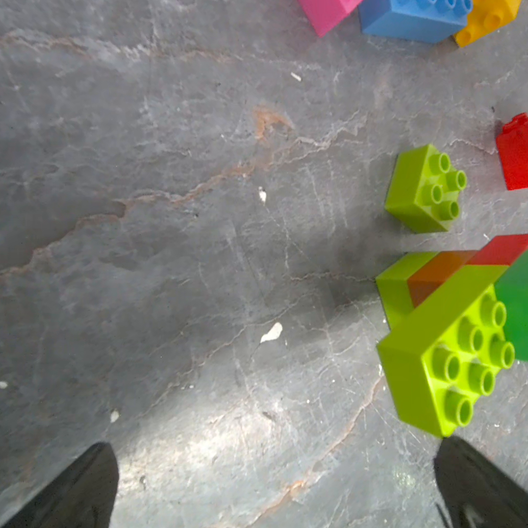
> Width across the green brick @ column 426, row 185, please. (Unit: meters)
roughly 0.036 m
